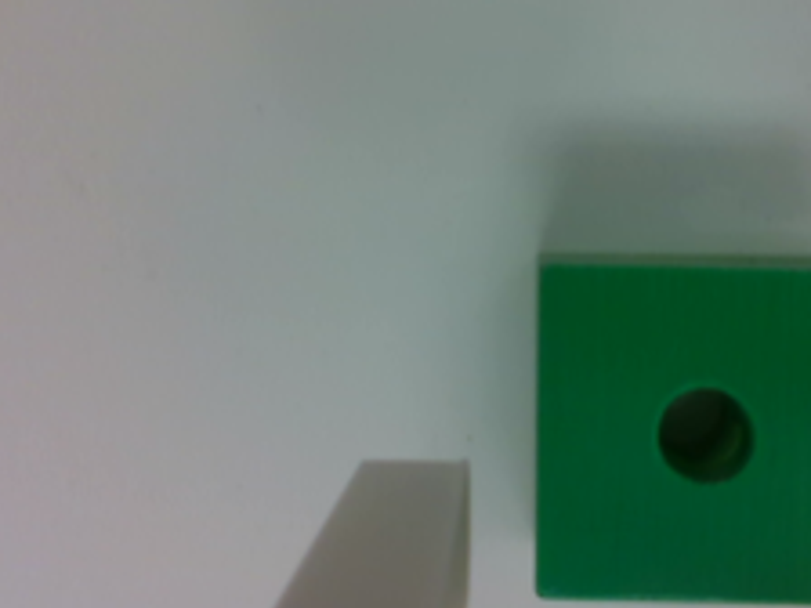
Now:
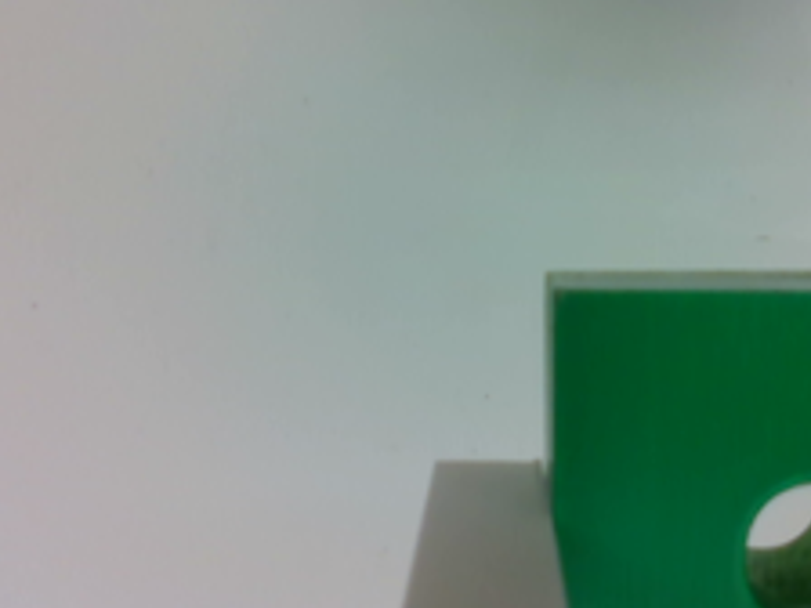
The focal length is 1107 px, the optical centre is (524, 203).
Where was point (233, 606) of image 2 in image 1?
out of view
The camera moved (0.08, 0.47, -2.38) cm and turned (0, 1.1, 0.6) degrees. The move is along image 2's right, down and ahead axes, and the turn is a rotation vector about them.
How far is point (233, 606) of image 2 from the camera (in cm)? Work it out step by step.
In image 1: out of view, so can't triangulate
Depth by eye ≈ 25.9 cm
